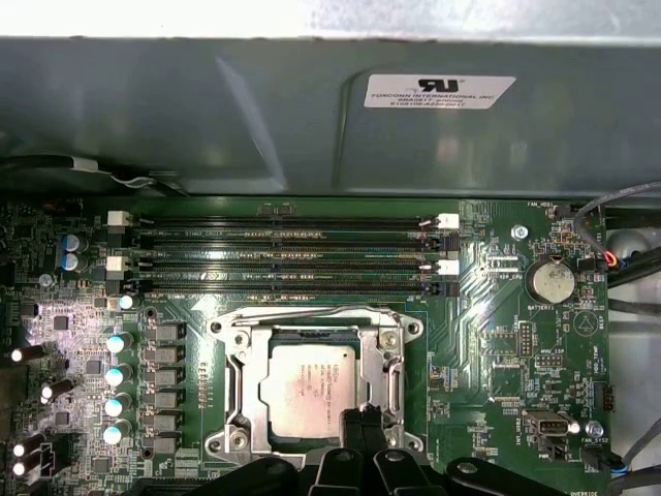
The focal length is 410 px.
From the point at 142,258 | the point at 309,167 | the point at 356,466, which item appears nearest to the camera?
the point at 356,466

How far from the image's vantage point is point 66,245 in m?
0.19

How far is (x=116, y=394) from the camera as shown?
193mm

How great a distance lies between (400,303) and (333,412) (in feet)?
0.20

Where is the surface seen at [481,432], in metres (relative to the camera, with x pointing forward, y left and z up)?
(0.194, -0.073, -0.085)

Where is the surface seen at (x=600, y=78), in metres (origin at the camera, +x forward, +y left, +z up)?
(0.082, -0.055, 0.036)

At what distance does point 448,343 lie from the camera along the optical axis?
196mm

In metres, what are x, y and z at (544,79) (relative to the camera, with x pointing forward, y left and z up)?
(0.083, -0.044, 0.036)

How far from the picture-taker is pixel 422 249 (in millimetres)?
193

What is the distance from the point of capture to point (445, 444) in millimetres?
194

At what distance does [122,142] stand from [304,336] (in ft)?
0.36

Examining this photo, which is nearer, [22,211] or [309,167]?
[309,167]

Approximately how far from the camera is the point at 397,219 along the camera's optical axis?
0.20 metres

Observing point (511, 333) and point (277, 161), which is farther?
point (511, 333)

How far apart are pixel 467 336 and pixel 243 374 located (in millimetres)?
108

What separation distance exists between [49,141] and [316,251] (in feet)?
0.37

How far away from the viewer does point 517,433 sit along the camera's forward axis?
194mm

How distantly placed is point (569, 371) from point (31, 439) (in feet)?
0.84

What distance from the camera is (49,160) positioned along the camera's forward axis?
5.68 inches

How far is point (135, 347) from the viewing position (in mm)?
194

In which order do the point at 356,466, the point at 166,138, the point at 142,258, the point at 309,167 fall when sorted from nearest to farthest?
the point at 356,466 < the point at 166,138 < the point at 309,167 < the point at 142,258

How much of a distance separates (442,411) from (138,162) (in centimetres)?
17.3
